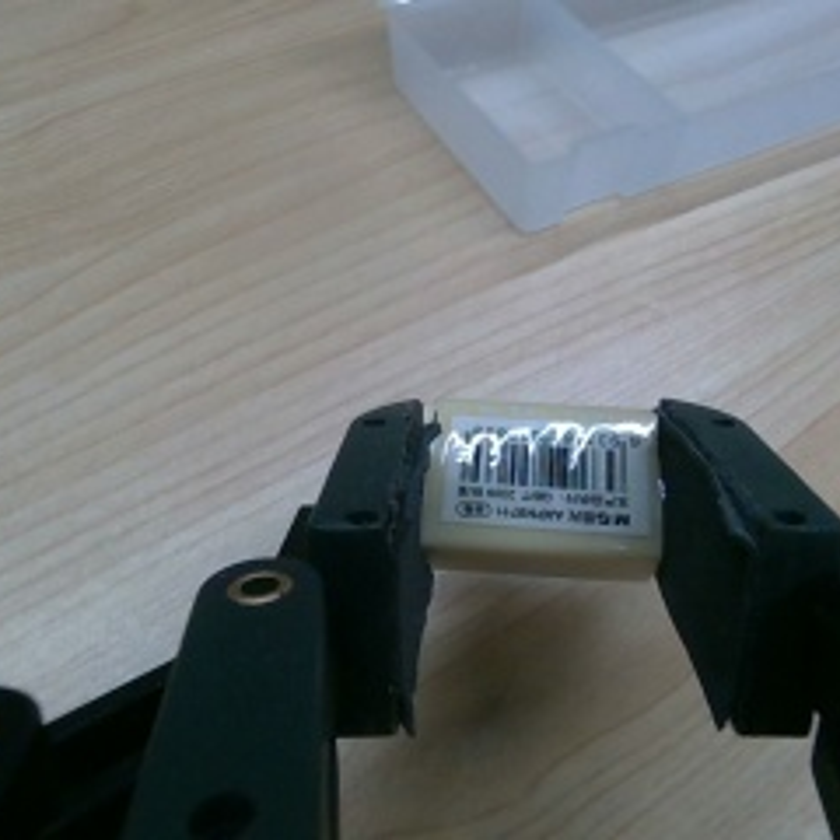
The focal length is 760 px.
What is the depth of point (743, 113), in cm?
18.2
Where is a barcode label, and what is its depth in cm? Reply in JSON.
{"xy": [540, 491], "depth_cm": 8.8}
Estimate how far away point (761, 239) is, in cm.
18.1
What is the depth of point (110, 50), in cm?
21.2
